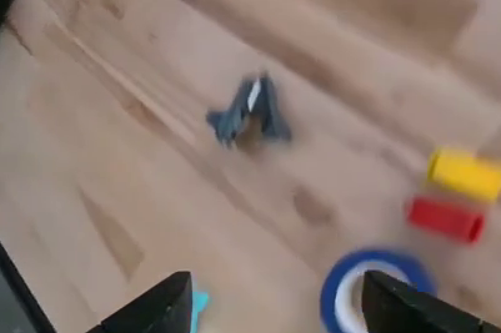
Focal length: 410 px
Input: Which way is the dark blue tape roll from the fingertips, left or right, and how far?
Output: The arm's lateral step to align the jaws with the dark blue tape roll is 7.4 centimeters to the right.
Input: Please estimate how far the dark blue tape roll lies ahead of the gripper tips along its pointing axis.
Output: Moving straight along its axis, the tool tip reaches the level of the dark blue tape roll after 10.0 centimeters.
